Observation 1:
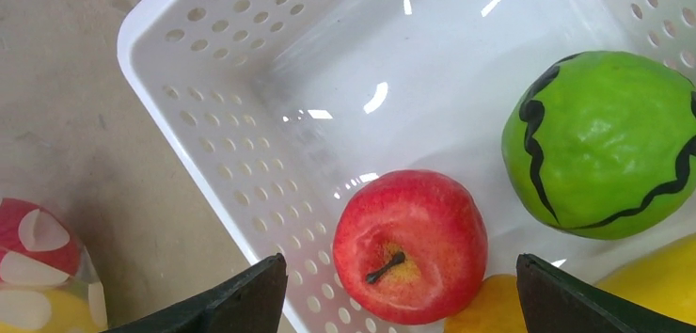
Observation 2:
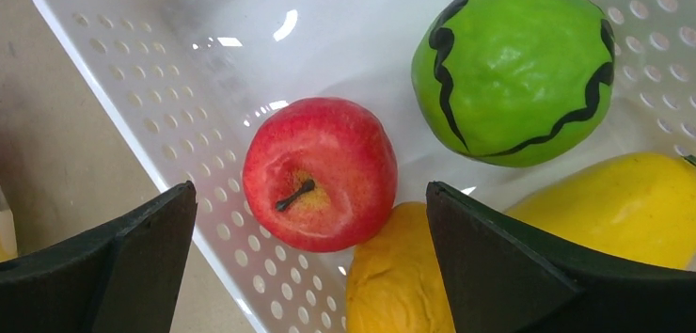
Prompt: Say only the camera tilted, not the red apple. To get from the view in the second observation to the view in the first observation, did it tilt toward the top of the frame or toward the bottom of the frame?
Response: toward the top of the frame

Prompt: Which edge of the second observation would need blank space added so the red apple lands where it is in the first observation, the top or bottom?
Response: top

